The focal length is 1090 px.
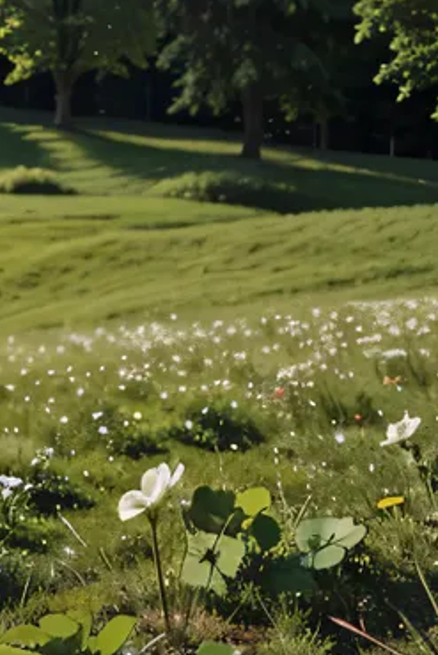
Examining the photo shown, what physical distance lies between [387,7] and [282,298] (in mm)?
10079

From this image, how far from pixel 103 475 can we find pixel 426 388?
2020mm

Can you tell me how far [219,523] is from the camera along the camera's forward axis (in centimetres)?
335

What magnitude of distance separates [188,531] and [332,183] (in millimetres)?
26827

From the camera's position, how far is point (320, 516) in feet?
13.2

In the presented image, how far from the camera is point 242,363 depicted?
775cm

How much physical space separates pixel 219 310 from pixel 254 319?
2.85 metres

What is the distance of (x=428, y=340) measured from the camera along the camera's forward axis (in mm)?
7508

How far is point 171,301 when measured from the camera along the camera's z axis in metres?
14.6

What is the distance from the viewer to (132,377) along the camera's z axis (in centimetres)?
750

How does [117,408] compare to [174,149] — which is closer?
[117,408]

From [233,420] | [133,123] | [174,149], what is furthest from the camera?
[133,123]

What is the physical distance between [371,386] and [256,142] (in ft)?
93.8

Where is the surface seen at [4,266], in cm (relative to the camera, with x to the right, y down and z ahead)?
(-343, -98, 1730)

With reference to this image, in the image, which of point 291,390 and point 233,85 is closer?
point 291,390

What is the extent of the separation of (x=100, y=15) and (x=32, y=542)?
3368 centimetres

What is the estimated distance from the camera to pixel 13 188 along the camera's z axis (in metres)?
26.9

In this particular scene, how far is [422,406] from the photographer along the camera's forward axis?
585 cm

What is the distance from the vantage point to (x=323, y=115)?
3493 cm

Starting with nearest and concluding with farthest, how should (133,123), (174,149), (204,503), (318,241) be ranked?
(204,503), (318,241), (174,149), (133,123)

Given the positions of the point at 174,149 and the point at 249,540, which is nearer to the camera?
the point at 249,540

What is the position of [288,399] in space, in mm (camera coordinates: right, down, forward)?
(408, 424, 6506)

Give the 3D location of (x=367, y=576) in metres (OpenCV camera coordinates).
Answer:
(0.47, 0.80, 3.54)
